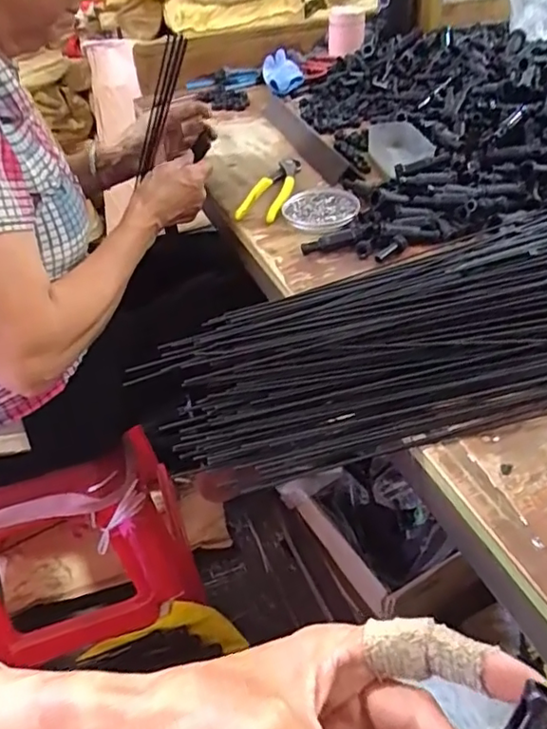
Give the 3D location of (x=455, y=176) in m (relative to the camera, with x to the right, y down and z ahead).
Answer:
(0.210, -0.218, 0.667)

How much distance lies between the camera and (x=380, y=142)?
801 millimetres

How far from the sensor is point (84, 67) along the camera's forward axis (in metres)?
1.989

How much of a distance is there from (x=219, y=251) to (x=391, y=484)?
0.508m

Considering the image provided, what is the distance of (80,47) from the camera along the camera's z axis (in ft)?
6.216

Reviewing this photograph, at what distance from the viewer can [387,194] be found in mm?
660

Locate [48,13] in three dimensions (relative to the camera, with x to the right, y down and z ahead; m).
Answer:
(-0.232, -0.362, 0.595)

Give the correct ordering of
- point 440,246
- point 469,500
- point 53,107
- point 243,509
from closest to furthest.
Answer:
1. point 469,500
2. point 440,246
3. point 243,509
4. point 53,107

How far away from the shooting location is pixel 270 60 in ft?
3.503

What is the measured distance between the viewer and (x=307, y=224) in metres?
0.667

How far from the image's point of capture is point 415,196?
65.4 centimetres

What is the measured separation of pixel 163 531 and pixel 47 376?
610mm

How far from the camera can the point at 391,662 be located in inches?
9.28

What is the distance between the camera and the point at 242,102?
0.995 m

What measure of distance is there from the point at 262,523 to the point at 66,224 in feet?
2.418

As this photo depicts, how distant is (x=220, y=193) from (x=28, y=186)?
10.23 inches

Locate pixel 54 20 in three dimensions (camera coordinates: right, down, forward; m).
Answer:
(-0.230, -0.362, 0.607)

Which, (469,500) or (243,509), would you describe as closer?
(469,500)

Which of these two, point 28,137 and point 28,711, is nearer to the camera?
point 28,711

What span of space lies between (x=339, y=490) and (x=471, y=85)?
2.214 feet

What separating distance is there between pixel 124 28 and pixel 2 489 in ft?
5.916

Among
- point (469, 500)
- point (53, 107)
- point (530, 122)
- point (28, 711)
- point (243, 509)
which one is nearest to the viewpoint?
point (28, 711)
